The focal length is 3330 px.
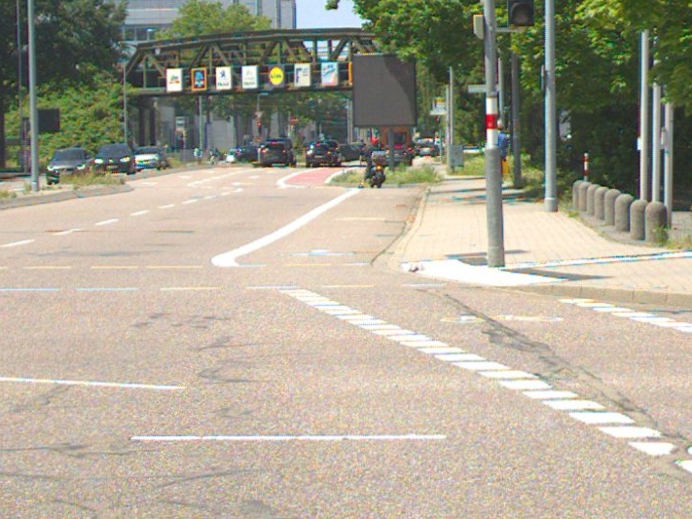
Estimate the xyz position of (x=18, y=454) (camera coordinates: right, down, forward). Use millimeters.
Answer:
(-1417, 836, 14554)

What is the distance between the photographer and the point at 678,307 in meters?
25.6

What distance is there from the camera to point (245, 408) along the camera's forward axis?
1658cm

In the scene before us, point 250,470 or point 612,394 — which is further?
point 612,394

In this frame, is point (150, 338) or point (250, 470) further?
point (150, 338)

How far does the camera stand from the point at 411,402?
16.9 m

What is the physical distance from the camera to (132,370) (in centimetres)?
1940

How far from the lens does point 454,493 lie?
1294 centimetres

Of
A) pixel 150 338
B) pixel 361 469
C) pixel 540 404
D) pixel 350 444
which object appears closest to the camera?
pixel 361 469

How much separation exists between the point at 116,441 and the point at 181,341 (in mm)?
7198

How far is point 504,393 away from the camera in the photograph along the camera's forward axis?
17.4 m

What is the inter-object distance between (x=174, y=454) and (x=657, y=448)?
6.92 ft

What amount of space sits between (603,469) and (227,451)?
1795 millimetres

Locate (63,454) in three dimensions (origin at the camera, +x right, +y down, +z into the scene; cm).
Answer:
(-123, 84, 1459)

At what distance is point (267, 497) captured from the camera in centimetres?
1287

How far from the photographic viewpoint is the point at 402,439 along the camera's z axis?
14957 millimetres

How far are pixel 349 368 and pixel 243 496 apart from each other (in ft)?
21.3

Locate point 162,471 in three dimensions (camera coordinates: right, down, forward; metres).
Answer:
(-0.75, 0.86, 13.74)

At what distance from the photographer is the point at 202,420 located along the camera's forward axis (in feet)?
52.6

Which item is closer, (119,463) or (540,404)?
(119,463)

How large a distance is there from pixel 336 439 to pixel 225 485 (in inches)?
68.5

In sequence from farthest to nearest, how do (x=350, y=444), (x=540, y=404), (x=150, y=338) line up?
(x=150, y=338), (x=540, y=404), (x=350, y=444)

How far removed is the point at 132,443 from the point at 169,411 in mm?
1588
